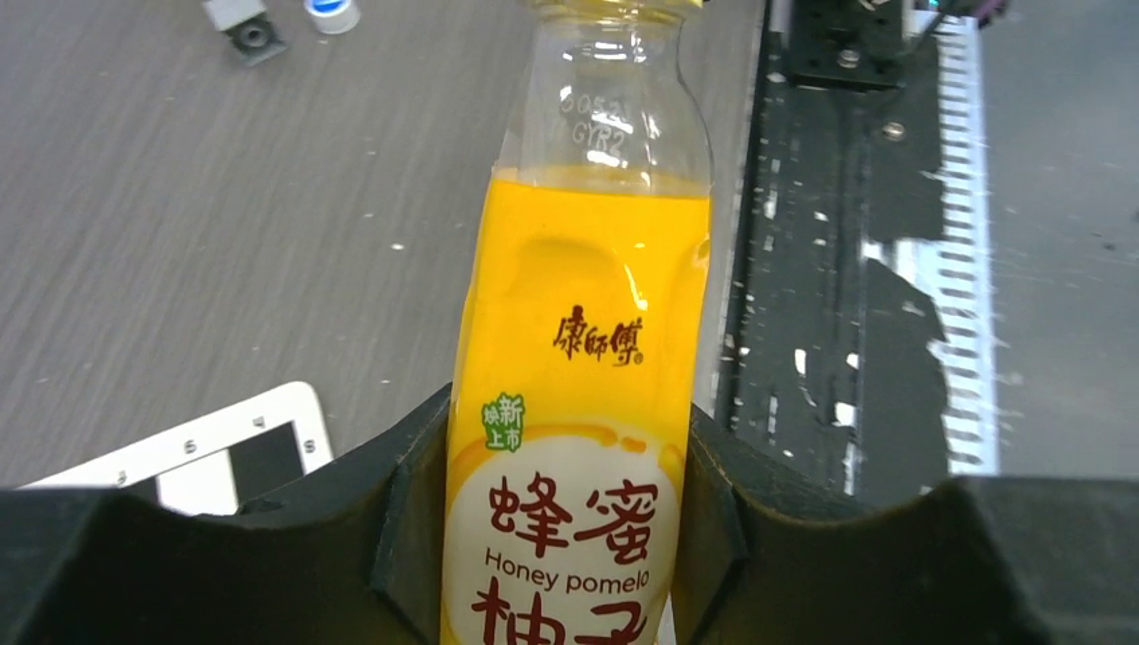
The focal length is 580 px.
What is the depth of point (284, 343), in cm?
32.1
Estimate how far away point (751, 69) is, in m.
0.371
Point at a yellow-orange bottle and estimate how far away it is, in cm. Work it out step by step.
Position in the image: (575, 366)
Edges: (464, 310), (697, 336)
Size in the image = √((697 − 464)² + (336 − 310)²) = 234 px
Physical size ≈ 3.8 cm
Depth = focal length × physical size / size in the image = 580 × 3.8 / 234 = 9.4 cm
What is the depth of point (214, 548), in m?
0.045
